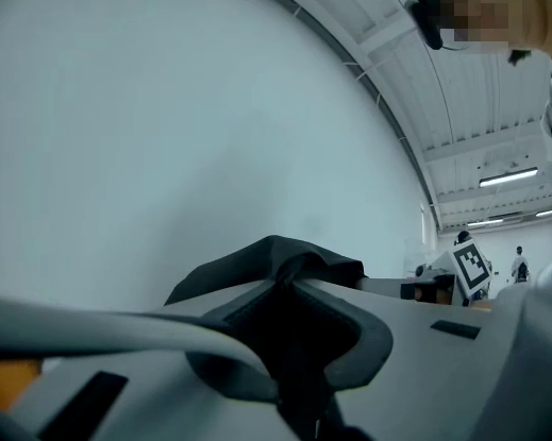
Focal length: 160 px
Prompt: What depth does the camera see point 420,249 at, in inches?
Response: Close to 40.2 in.

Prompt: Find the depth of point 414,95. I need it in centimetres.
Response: Depth: 104.4 cm.

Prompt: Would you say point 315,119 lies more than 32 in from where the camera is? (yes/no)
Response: No

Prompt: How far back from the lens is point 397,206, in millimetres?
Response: Estimated at 1103 mm.

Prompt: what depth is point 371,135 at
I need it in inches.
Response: Point 371,135 sits about 37.2 in away.

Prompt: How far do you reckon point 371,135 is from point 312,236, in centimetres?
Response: Around 97.5 cm, point to point.

